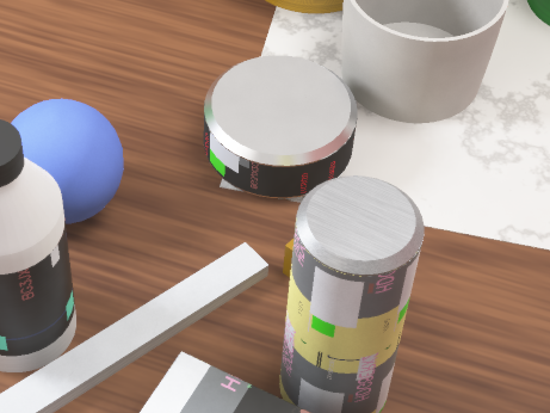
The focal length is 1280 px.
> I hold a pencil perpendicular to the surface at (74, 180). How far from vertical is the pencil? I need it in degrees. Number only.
62
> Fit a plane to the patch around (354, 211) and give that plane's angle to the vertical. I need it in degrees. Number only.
90
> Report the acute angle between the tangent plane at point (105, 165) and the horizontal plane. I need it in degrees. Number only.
64
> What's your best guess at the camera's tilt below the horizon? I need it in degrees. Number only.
50
